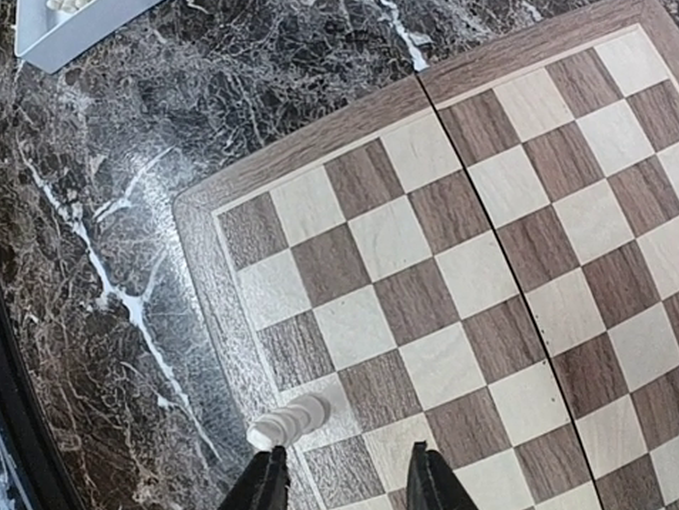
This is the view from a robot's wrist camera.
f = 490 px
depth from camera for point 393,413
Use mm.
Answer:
roughly 207 mm
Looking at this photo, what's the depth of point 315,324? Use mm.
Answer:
roughly 221 mm
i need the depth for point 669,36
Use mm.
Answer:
roughly 193 mm
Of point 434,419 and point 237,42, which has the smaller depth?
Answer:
point 434,419
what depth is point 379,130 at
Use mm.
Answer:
roughly 224 mm
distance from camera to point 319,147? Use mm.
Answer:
roughly 230 mm
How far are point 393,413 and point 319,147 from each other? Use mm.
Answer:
roughly 128 mm
